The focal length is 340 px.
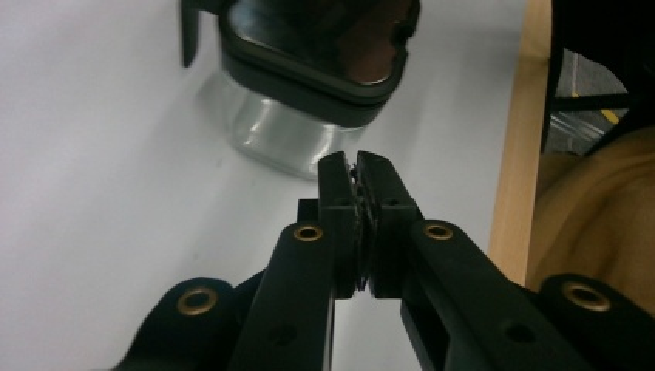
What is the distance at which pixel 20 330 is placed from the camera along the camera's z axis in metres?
0.142

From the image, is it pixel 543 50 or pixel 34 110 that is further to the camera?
pixel 543 50

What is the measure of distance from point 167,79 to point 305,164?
9.8 centimetres

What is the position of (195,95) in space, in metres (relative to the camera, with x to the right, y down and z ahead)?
(-0.080, -0.055, 0.203)

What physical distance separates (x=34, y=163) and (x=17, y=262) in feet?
0.161

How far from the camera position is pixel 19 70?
181 millimetres

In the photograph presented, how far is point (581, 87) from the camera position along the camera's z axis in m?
1.281

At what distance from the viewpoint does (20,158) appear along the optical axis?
0.545 ft

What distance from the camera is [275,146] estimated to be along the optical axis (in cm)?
19.9

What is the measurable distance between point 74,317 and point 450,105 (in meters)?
0.259

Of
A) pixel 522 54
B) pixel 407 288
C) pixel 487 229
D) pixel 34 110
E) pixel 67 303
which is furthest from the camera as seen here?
pixel 522 54

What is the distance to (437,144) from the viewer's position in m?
0.237

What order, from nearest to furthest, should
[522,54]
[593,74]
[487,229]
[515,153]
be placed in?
[487,229]
[515,153]
[522,54]
[593,74]

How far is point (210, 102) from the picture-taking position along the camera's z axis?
0.204 metres

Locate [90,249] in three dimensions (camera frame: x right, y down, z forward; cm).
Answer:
(-11.4, 3.1, 16.0)

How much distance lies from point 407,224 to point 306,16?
0.316ft

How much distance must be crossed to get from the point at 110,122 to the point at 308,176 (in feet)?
0.372

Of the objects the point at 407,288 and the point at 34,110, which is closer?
the point at 407,288

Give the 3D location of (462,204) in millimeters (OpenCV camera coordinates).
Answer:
(90, 13, 223)

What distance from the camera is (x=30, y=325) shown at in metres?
0.144

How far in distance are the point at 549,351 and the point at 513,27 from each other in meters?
0.345

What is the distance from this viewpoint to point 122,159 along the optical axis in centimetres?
17.9

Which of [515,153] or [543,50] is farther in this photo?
[543,50]
